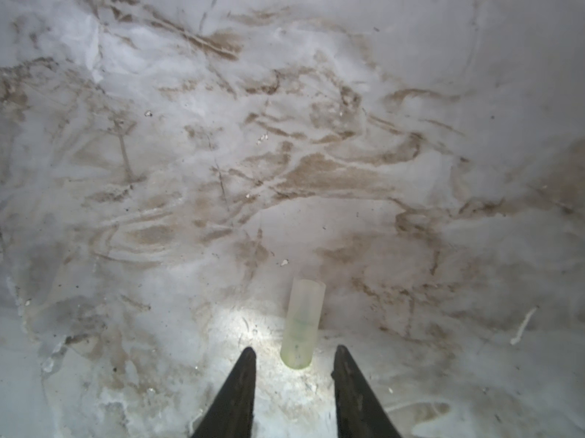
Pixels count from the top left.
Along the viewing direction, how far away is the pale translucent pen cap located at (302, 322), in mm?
123 mm
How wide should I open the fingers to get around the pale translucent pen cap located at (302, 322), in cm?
1.6 cm
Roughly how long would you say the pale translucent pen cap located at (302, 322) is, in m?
0.043 m
